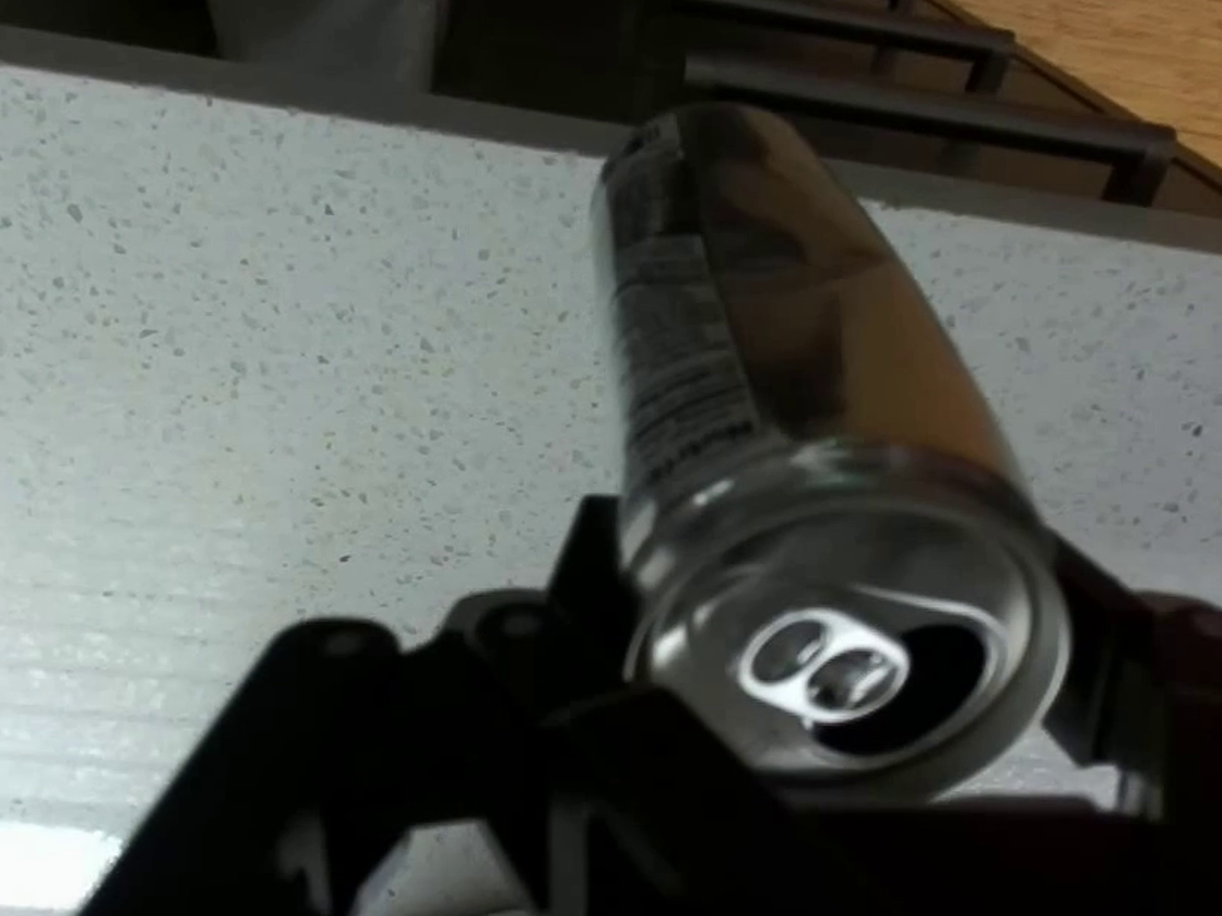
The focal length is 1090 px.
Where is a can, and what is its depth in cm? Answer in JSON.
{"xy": [829, 532], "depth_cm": 13.3}
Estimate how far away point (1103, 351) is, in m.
0.33
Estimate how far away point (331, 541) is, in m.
0.36
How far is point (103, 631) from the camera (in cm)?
37.5
